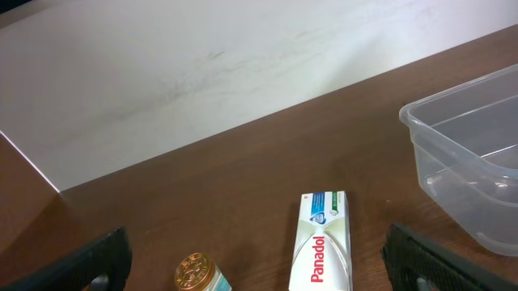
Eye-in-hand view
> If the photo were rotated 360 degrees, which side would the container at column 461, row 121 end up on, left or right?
right
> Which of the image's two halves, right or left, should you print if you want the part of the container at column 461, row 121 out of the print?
left
